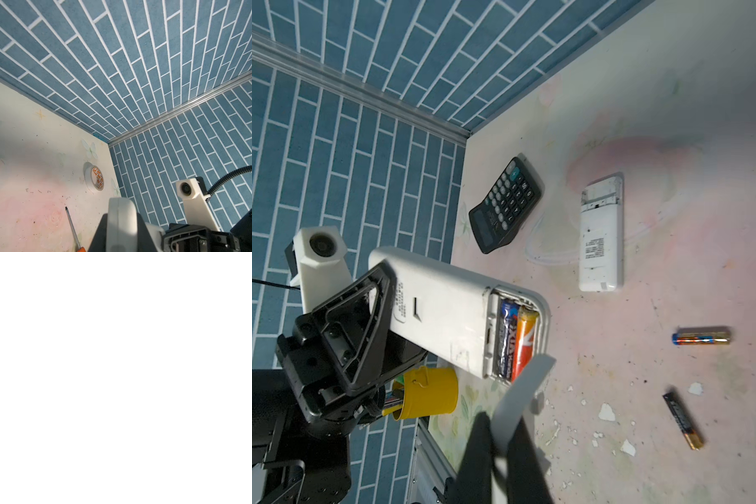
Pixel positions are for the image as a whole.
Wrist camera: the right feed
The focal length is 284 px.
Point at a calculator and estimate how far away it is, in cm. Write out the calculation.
Location: (504, 204)
Endpoints: (477, 243), (533, 173)
Span in the image = sqrt((533 - 477)**2 + (243 - 173)**2) = 90 px
Actual span ~ 15.3 cm
Depth = focal length * actual span / span in the image = 284 * 15.3 / 90 = 48.3 cm
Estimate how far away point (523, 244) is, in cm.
48.8
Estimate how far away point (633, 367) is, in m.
0.30
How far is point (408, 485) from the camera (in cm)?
75.1
